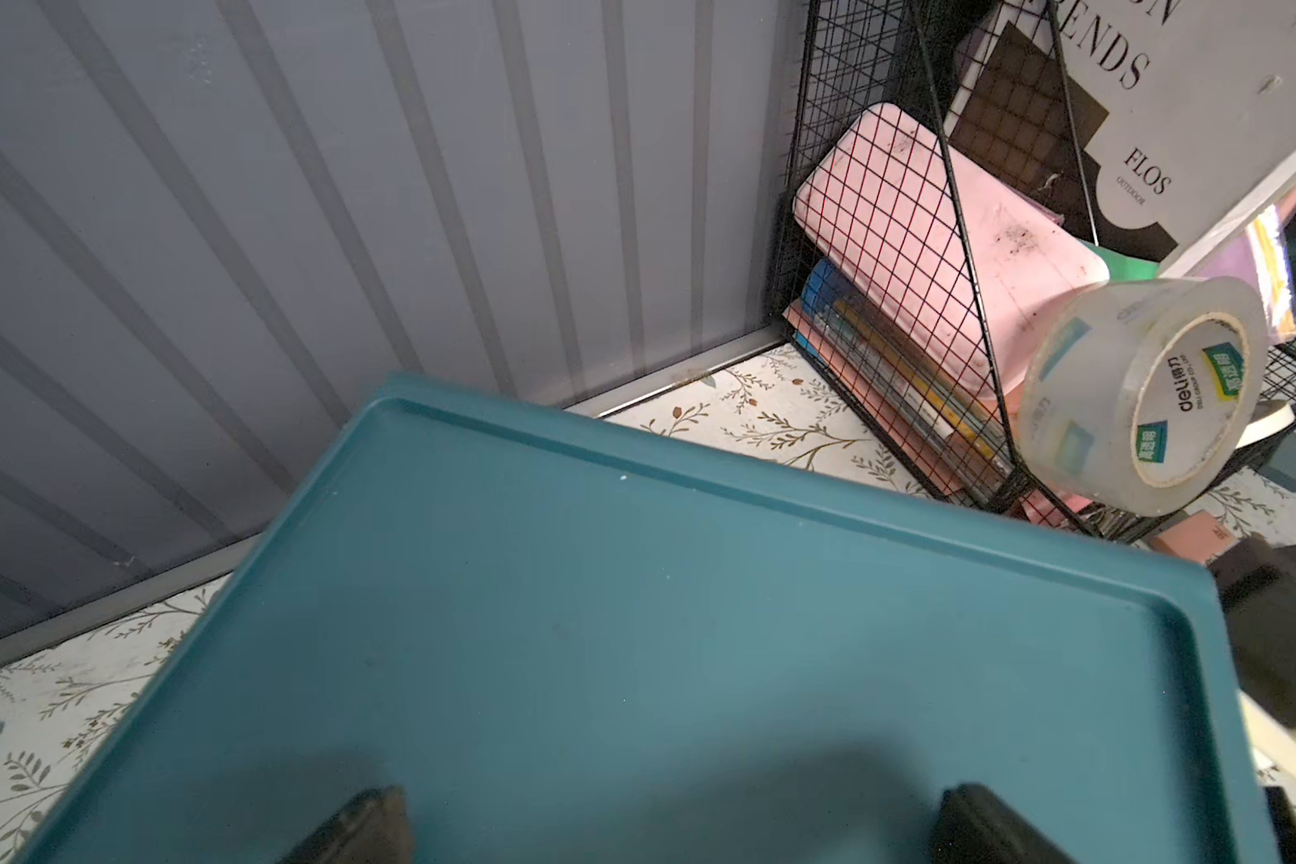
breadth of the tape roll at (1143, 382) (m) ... 0.117
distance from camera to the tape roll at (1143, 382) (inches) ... 10.0
